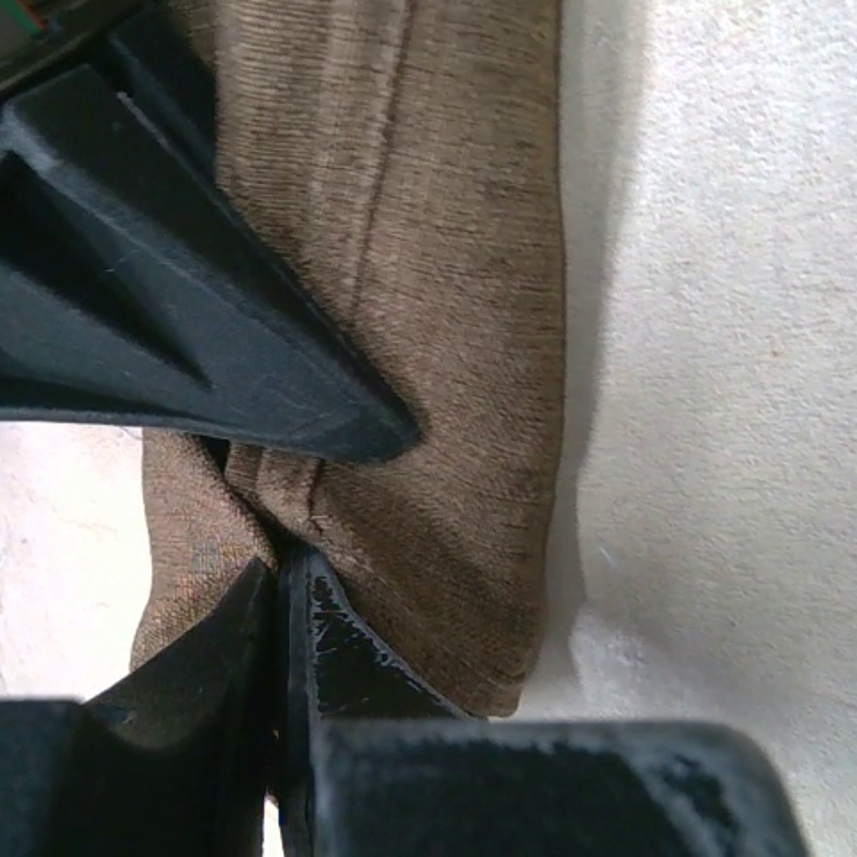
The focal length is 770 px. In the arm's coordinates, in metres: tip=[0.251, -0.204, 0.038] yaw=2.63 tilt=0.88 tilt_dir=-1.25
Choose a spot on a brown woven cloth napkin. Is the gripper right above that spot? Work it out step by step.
Brown woven cloth napkin: at (386, 138)
Where the gripper would land: (375, 527)
Gap right in the picture ≈ 0.021 m
Gap up in the picture ≈ 0.076 m
Picture right, in the arm's axes = (cos(yaw), sin(yaw)) = (cos(2.63), sin(2.63)) = (-0.872, 0.490)
Picture up, in the arm's axes = (-sin(yaw), cos(yaw)) = (-0.490, -0.872)
Move = gap right × picture right + gap up × picture up = 0.021 × (-0.872, 0.490) + 0.076 × (-0.490, -0.872) = (-0.056, -0.056) m
New position = tip + move = (0.251, -0.204) + (-0.056, -0.056) = (0.195, -0.260) m
Length of the move = √((-0.056)² + (-0.056)²) = 0.079 m
Lined up (within 0.02 m)? 0.079 ≥ 0.02, so no
